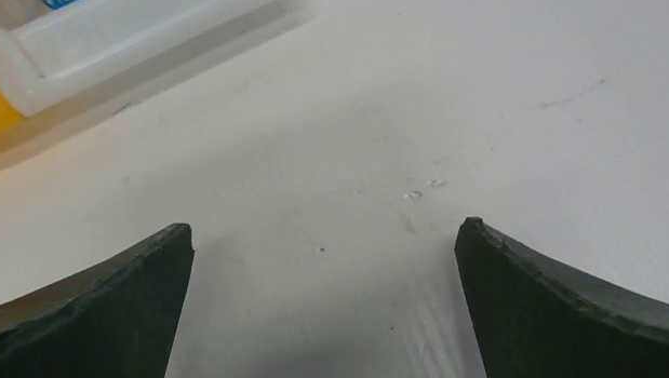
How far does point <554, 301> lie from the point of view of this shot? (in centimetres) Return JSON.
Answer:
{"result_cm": 9}
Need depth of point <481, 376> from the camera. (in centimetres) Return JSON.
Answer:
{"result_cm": 15}
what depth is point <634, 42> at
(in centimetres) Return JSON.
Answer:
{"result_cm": 19}
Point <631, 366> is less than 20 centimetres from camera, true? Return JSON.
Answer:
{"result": true}
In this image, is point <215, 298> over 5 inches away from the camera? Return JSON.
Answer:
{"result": true}
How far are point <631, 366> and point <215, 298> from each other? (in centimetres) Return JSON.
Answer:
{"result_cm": 13}
